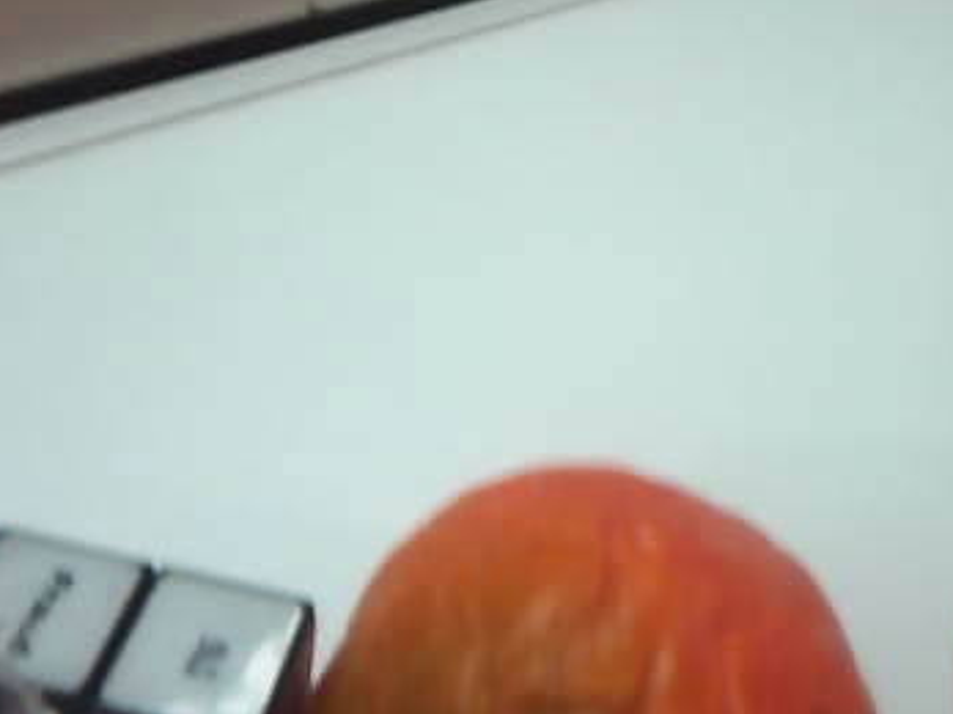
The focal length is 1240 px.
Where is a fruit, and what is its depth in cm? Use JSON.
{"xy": [594, 687], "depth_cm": 13.0}
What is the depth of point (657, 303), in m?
0.289
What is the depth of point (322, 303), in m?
0.268
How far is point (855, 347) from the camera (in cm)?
29.0
